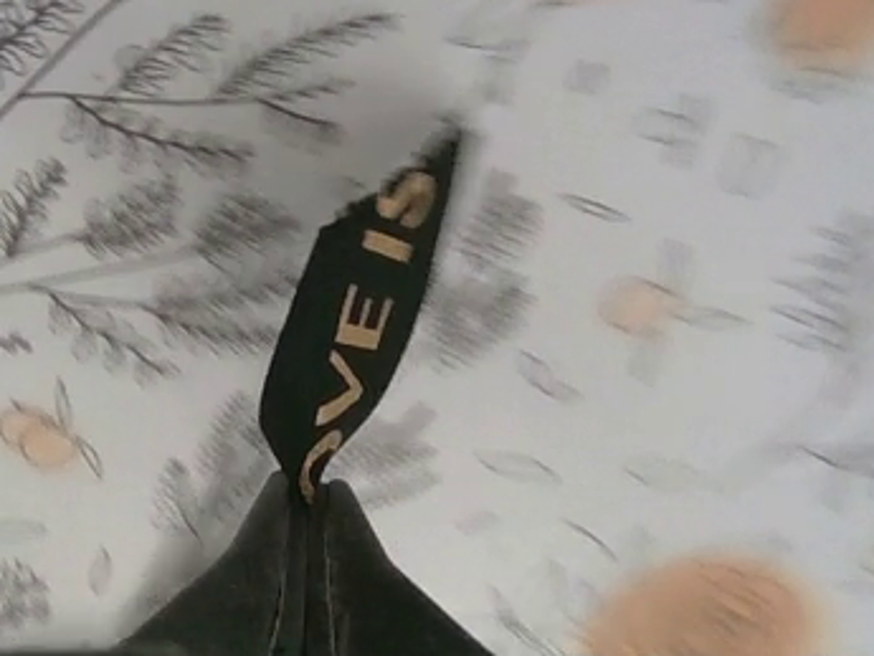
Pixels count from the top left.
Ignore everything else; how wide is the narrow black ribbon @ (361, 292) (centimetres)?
1.8 cm
